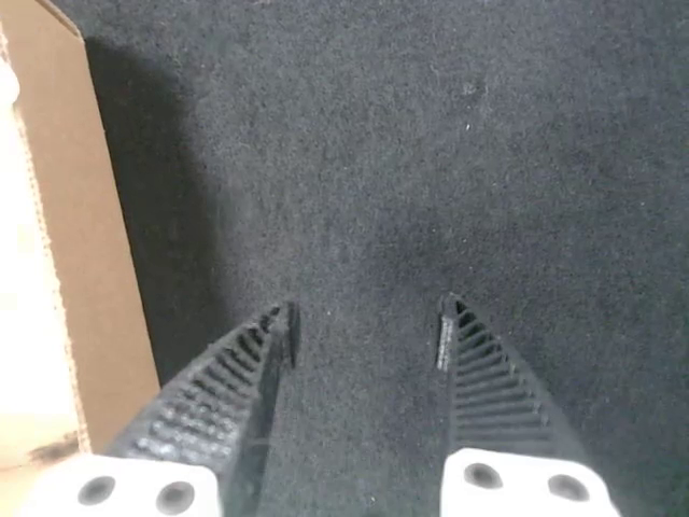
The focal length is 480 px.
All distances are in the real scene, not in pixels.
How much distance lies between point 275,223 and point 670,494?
16.7 centimetres

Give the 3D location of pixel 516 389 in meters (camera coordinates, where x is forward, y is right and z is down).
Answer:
(0.098, 0.033, 0.026)

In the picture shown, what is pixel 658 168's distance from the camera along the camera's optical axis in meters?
0.175

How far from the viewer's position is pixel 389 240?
0.178m

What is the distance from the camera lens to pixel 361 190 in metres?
0.180

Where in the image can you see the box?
[66,215]

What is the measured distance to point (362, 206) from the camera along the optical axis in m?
0.180

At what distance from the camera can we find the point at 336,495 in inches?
6.73

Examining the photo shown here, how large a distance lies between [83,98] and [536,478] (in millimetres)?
181

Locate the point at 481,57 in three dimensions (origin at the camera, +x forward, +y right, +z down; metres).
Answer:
(0.183, 0.048, -0.075)

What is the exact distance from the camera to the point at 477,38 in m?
0.183

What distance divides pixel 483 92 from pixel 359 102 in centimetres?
4.7

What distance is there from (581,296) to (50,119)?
0.180 metres

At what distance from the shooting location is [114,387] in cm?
14.0

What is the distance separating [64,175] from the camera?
0.141 m
